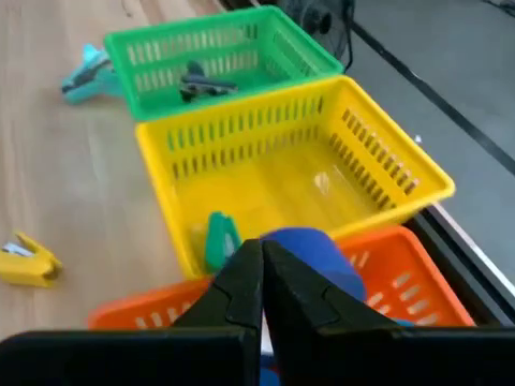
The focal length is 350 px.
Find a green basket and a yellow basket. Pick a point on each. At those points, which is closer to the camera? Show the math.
Green basket: pixel (252, 48), depth ≈ 33.1 cm
Yellow basket: pixel (288, 157), depth ≈ 26.8 cm
Comparison: 26.8 < 33.1
Answer: yellow basket
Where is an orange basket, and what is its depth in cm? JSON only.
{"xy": [412, 296], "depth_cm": 16.5}
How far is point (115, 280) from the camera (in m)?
0.21
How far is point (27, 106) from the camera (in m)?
0.31
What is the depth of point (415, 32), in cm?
210.5
